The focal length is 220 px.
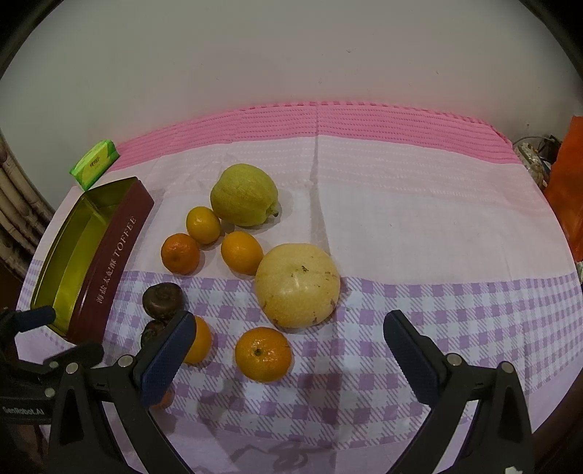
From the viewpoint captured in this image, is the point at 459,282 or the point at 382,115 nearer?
the point at 459,282

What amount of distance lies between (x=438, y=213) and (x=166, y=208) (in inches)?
13.02

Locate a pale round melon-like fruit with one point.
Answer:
(296, 284)

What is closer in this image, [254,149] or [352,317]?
[352,317]

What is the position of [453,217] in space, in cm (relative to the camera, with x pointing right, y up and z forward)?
(18.3, 3.5, 20.2)

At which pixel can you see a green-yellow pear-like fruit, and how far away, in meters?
[243, 195], 0.182 meters

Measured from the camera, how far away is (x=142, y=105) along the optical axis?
36.9 centimetres

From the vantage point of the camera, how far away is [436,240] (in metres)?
0.19

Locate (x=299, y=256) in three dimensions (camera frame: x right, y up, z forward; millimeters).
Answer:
(6, -5, 142)

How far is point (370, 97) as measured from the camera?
0.37 m

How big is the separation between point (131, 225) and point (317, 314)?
232 mm

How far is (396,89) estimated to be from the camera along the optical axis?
33.9cm

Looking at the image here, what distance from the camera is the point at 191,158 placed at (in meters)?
0.32

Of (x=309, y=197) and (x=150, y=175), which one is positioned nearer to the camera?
(x=309, y=197)

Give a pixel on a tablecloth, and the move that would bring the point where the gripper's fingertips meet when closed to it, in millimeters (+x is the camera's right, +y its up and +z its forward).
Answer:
(418, 226), offset (130, 59, 72)

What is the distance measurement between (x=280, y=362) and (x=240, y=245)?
0.09m

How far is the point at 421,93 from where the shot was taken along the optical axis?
0.33 meters

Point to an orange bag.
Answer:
(566,182)

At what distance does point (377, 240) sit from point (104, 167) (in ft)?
1.89

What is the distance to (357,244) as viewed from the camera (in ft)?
0.65

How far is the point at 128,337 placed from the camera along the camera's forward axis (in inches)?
6.76
